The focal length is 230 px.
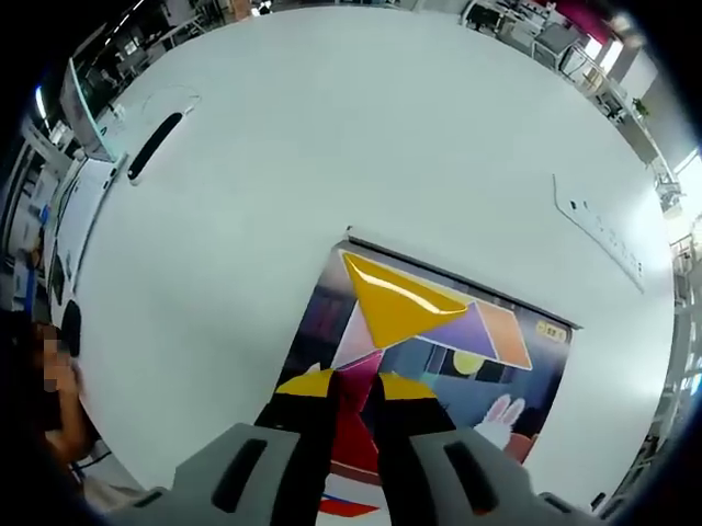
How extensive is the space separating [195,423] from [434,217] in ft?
0.866

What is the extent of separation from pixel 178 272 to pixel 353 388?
171 millimetres

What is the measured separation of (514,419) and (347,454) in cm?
11.7

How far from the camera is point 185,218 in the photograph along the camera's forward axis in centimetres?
17.2

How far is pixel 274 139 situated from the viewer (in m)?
0.189

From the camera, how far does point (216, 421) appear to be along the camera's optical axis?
0.426ft

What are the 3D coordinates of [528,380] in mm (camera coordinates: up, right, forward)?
(-80, 120, 112)

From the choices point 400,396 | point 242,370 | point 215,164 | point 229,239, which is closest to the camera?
point 400,396

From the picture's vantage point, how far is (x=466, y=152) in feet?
0.596

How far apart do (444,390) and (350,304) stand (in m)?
0.079

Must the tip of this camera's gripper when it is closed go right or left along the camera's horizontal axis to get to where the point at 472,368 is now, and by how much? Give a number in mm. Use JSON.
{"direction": "right", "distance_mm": 60}

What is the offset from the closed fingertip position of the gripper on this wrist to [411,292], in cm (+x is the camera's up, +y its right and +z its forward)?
(3.9, 2.2, 0.6)

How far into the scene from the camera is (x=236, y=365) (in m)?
0.142

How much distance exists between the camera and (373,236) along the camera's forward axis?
0.161 meters

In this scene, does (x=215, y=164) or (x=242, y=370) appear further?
(x=215, y=164)

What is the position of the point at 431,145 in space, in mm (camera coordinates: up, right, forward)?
(108, 70, 183)

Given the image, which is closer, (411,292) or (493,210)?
(411,292)

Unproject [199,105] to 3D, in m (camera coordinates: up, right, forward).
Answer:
(0.232, -0.228, 0.221)

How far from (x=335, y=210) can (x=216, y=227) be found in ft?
0.332

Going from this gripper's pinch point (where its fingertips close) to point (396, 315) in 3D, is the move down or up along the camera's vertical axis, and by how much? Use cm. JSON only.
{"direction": "up", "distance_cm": 2.6}

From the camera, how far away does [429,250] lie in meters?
0.158

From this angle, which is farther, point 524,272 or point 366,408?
point 524,272

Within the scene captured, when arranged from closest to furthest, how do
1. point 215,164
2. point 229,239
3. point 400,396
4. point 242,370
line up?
point 400,396
point 242,370
point 229,239
point 215,164

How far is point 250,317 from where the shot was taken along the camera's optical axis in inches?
5.92

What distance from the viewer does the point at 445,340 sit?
0.125 metres

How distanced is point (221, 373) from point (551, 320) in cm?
24.8

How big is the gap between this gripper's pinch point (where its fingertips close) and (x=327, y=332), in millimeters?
32
